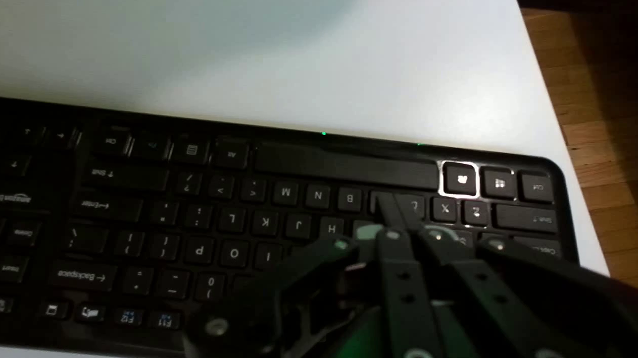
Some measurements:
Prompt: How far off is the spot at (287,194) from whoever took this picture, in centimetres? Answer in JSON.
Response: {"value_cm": 22.0}

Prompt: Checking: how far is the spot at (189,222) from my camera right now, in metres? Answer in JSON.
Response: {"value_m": 0.212}

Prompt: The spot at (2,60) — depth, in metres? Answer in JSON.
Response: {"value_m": 0.252}

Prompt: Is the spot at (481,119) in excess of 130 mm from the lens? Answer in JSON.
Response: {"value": true}

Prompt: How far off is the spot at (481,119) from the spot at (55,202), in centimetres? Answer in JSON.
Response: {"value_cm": 27.2}

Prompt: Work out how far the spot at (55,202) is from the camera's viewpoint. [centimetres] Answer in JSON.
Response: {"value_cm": 21.3}

